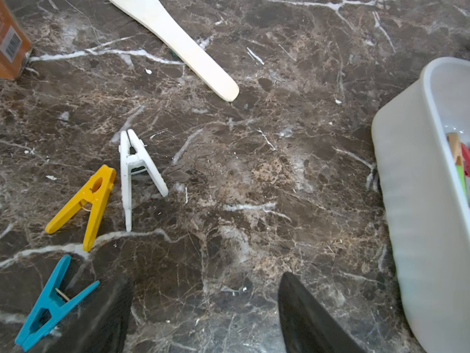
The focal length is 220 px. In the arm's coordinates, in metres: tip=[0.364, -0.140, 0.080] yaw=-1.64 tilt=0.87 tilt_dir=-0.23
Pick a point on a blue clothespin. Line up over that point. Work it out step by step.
Blue clothespin: at (32, 332)
Spot straight below the gripper: (187, 273)
Error right in the picture ≈ -0.093 m
Error up in the picture ≈ -0.028 m
Picture right, in the arm's axes = (cos(yaw), sin(yaw)) = (cos(-1.64), sin(-1.64)) = (-0.069, -0.998)
Picture up, in the arm's axes = (-sin(yaw), cos(yaw)) = (0.998, -0.069)
Move = error right * picture right + error up * picture up = -0.093 * (-0.069, -0.998) + (-0.028) * (0.998, -0.069) = (-0.022, 0.095) m
Target = tip + move = (0.364, -0.140) + (-0.022, 0.095) = (0.342, -0.045) m
Length of the move = sqrt((-0.022)^2 + 0.095^2) = 0.098 m
Already lined up (within 0.02 m)? 0.098 >= 0.02, so no
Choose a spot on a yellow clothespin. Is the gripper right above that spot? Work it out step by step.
Yellow clothespin: at (94, 192)
Spot straight below the gripper: (187, 273)
Error right in the picture ≈ -0.070 m
Error up in the picture ≈ 0.051 m
Picture right, in the arm's axes = (cos(yaw), sin(yaw)) = (cos(-1.64), sin(-1.64)) = (-0.069, -0.998)
Picture up, in the arm's axes = (-sin(yaw), cos(yaw)) = (0.998, -0.069)
Move = error right * picture right + error up * picture up = -0.070 * (-0.069, -0.998) + 0.051 * (0.998, -0.069) = (0.056, 0.066) m
Target = tip + move = (0.364, -0.140) + (0.056, 0.066) = (0.420, -0.074) m
Length of the move = sqrt(0.056^2 + 0.066^2) = 0.087 m
Lined up (within 0.02 m)? 0.087 >= 0.02, so no
